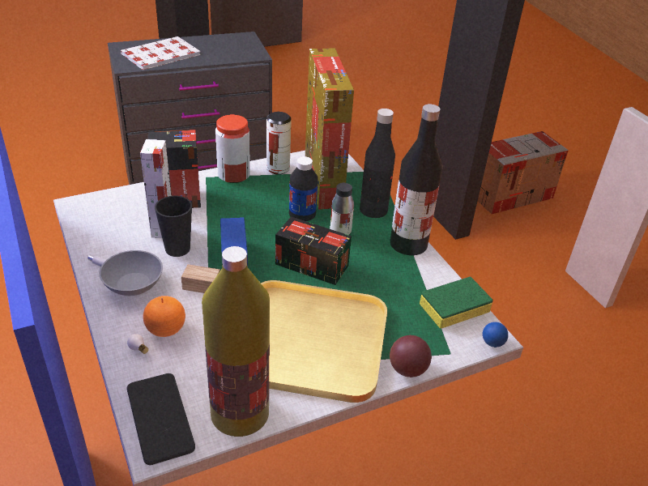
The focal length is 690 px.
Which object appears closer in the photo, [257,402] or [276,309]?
[257,402]

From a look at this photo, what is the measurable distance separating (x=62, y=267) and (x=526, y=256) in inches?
70.48

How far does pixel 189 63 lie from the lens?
8.547 feet

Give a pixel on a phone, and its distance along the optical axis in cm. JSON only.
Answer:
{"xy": [159, 419], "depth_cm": 102.1}

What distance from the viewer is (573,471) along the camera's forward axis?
6.590 ft

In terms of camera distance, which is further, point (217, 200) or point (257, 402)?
point (217, 200)

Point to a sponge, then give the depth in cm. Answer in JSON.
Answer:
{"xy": [455, 302], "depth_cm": 121.8}

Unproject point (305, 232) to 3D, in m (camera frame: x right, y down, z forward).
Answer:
(-0.034, -0.019, 1.279)

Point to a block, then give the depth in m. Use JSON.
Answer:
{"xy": [198, 278], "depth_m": 1.230}

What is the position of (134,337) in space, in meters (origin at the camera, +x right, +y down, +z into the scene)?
(-0.305, 0.152, 1.120)

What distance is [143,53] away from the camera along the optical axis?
261.9 centimetres

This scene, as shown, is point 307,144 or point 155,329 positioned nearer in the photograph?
point 155,329

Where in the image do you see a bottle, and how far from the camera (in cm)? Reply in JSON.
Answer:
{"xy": [237, 347], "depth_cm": 89.5}

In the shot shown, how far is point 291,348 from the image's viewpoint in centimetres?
115.0

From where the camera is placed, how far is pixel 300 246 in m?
1.26

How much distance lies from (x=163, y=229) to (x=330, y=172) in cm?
35.6

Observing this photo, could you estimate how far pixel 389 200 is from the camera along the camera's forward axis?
1.45 m

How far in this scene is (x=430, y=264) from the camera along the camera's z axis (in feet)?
4.41

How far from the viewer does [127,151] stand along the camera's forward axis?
271.0 centimetres

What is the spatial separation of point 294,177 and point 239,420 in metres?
0.55

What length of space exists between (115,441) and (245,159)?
1.01 m
